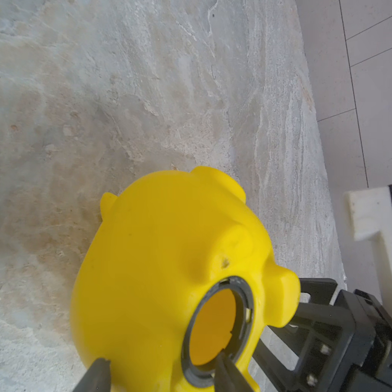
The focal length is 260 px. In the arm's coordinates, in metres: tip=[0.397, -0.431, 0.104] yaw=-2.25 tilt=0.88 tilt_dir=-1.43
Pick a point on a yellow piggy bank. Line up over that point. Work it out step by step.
Yellow piggy bank: pixel (158, 257)
Where the gripper would land: (164, 365)
Offset right in the image ≈ -0.006 m
Offset up in the image ≈ 0.038 m
Image right, in the arm's axes = (cos(yaw), sin(yaw)) = (cos(-2.25), sin(-2.25)) = (-0.628, -0.778)
Image up, in the arm's axes = (-sin(yaw), cos(yaw)) = (0.778, -0.628)
Move = offset right * image right + offset up * image up = -0.006 * (-0.628, -0.778) + 0.038 * (0.778, -0.628) = (0.033, -0.019) m
New position = tip + move = (0.397, -0.431) + (0.033, -0.019) = (0.430, -0.450) m
Distance to move = sqrt(0.033^2 + (-0.019)^2) = 0.038 m
Lined up already (within 0.02 m)? 0.038 >= 0.02, so no
